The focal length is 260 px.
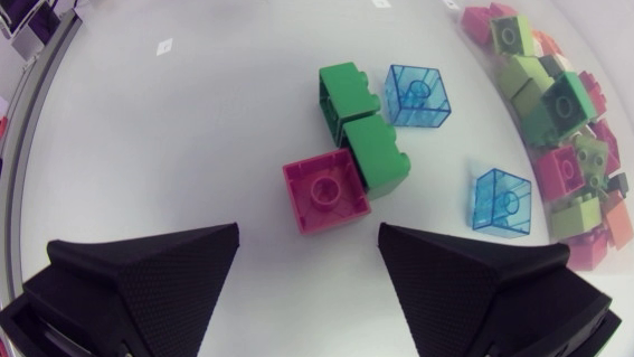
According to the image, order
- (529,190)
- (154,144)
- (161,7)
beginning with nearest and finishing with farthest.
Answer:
(529,190) → (154,144) → (161,7)

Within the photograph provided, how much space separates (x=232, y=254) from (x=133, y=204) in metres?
0.085

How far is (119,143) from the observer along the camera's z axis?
0.144 m

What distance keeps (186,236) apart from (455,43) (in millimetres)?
230

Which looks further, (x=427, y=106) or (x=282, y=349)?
(x=427, y=106)

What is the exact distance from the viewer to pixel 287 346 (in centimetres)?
10.9

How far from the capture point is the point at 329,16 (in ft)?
0.582

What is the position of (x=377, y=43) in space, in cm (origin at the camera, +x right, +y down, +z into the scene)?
(4.6, -10.0, 16.7)

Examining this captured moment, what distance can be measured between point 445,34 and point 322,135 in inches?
5.90

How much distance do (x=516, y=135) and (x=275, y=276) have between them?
186 millimetres

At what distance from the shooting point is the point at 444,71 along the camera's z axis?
0.160 m

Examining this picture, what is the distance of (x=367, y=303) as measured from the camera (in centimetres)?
11.5

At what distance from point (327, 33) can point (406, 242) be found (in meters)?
0.159

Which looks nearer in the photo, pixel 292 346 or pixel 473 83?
pixel 292 346

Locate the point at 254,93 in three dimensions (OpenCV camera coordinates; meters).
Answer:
(-0.040, -0.054, 0.153)

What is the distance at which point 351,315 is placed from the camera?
0.114m

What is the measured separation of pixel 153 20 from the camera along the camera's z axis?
190mm

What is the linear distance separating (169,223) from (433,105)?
16.5cm

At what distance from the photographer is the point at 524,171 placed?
135mm

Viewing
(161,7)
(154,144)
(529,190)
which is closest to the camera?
(529,190)

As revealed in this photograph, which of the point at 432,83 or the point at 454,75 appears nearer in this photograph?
the point at 432,83

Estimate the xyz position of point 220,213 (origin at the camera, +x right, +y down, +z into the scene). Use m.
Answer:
(-0.052, 0.019, 0.130)

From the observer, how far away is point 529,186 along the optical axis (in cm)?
10.8
